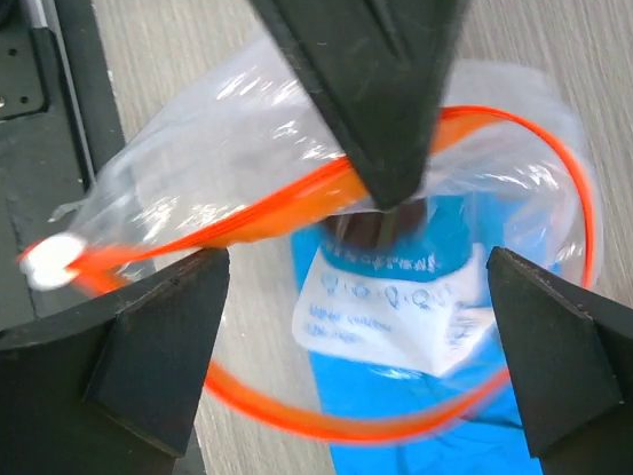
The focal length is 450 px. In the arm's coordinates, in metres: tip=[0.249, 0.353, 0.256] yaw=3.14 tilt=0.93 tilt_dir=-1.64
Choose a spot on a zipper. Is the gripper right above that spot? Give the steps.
Zipper: at (226, 230)
Where the gripper would land: (338, 242)
Gap right in the picture ≈ -0.041 m
Gap up in the picture ≈ 0.009 m
Picture right, in the arm's axes = (cos(yaw), sin(yaw)) = (cos(3.14), sin(3.14)) = (-1.000, 0.002)
Picture up, in the arm's axes = (-sin(yaw), cos(yaw)) = (-0.002, -1.000)
Move = gap right × picture right + gap up × picture up = -0.041 × (-1.000, 0.002) + 0.009 × (-0.002, -1.000) = (0.041, -0.009) m
Goal = tip + move = (0.249, 0.353) + (0.041, -0.009) = (0.290, 0.344) m
Distance to move = √(0.041² + (-0.009)²) = 0.042 m
Lined up (within 0.02 m)? 0.042 ≥ 0.02, so no
